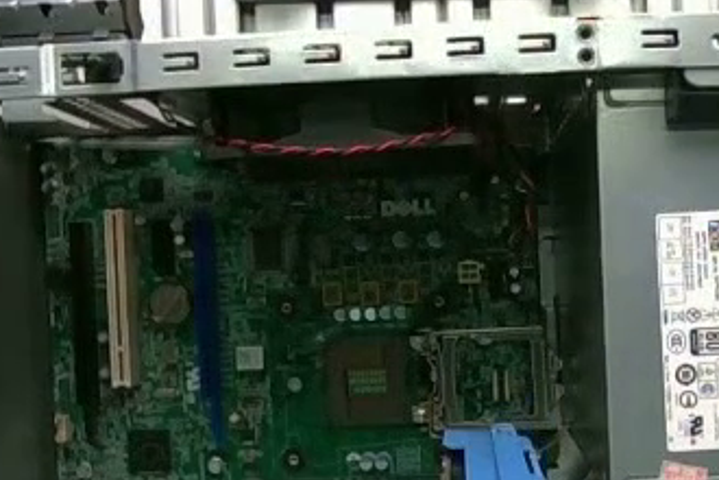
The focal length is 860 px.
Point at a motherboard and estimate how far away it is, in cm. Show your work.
Position in the image: (277, 328)
Opposite edges: (56, 387), (550, 369)
Span in pixels = √((550 - 56)² + (387 - 369)²) = 494 px
True span ≈ 24.4 cm
Distance from the camera = focal length · true span / span in pixels = 860 · 24.4 / 494 = 42.5 cm
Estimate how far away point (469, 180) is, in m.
0.421
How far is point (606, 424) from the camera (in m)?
0.287
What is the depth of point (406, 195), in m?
0.421
